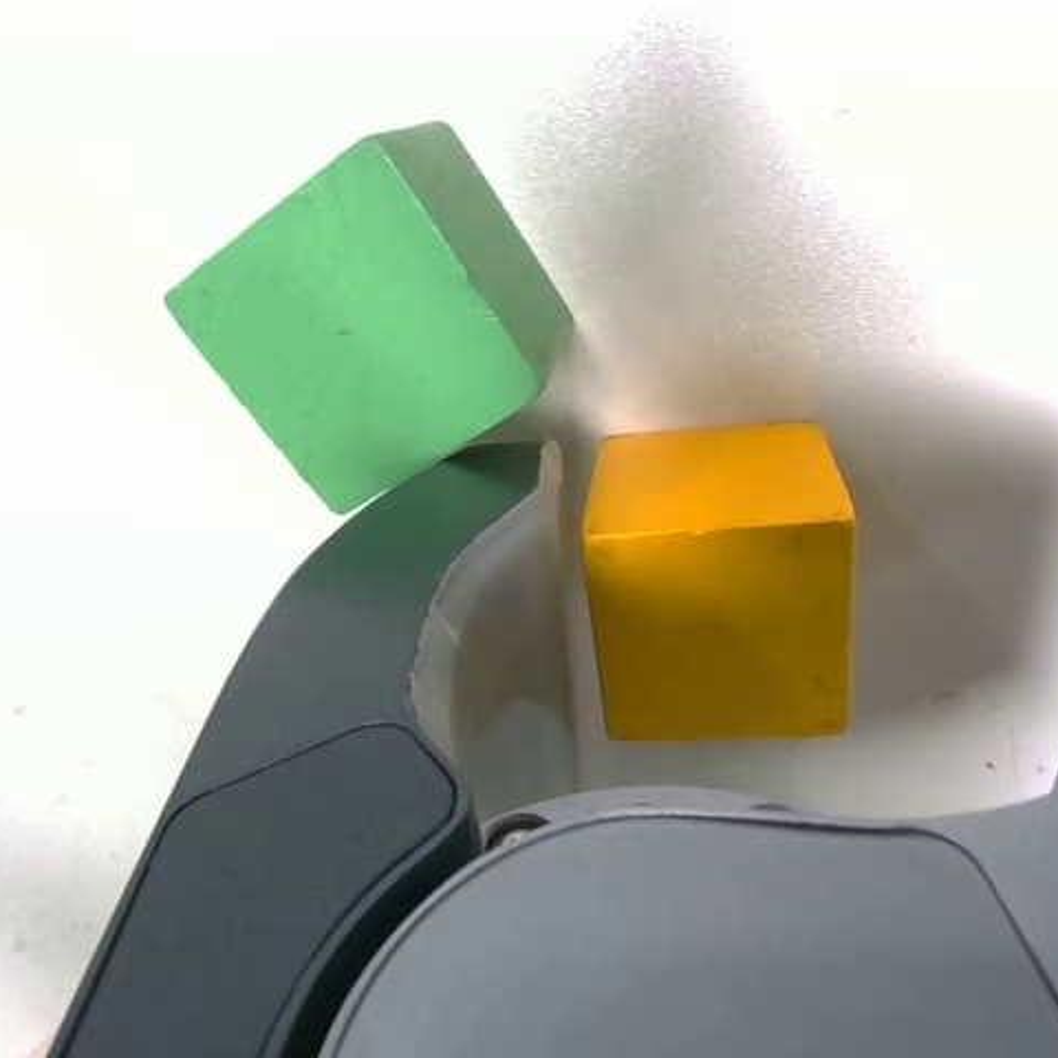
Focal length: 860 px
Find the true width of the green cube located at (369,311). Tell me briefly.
Close to 5.3 centimetres.
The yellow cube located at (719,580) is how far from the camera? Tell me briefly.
12.3 centimetres or so.
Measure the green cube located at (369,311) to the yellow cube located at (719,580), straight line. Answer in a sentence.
I'd say 6.2 centimetres.
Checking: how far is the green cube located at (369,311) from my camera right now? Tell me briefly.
11.7 centimetres.
